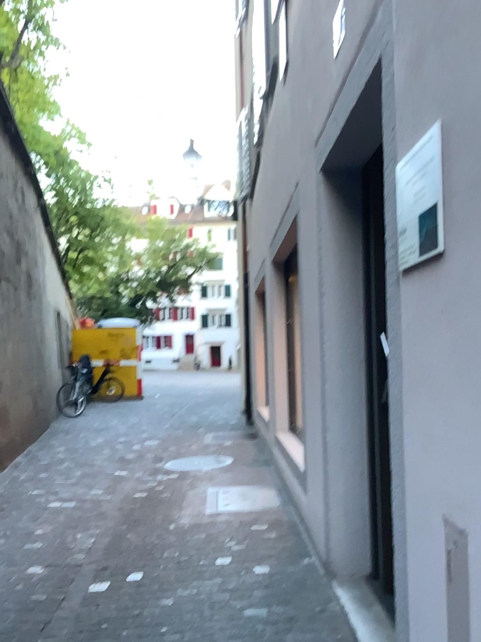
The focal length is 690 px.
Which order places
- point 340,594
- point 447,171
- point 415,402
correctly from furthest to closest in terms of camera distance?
point 340,594, point 415,402, point 447,171

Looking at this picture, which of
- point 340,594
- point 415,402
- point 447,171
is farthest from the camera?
point 340,594

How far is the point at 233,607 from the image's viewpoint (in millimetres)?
3302

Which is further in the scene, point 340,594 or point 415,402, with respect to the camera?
point 340,594

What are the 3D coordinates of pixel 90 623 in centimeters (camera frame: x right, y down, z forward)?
(-70, 141, 321)

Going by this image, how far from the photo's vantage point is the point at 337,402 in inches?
140

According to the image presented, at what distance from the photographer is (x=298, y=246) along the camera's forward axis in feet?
13.5

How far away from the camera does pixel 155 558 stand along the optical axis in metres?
4.15

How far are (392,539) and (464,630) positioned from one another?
56 centimetres

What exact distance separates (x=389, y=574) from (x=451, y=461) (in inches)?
60.9

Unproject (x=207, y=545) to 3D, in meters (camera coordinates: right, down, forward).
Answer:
(-0.21, 1.42, 4.35)

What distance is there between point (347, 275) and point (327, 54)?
1051 millimetres

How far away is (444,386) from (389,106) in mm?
859

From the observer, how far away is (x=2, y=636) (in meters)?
3.11

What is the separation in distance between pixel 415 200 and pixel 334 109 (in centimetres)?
101

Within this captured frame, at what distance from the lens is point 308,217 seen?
3851 millimetres

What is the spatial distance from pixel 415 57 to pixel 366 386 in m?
1.93

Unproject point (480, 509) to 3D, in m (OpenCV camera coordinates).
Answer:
(0.47, 0.37, 1.33)

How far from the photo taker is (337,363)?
140 inches

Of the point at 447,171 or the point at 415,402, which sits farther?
the point at 415,402

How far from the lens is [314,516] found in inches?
155

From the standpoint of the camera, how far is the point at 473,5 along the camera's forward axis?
134 centimetres
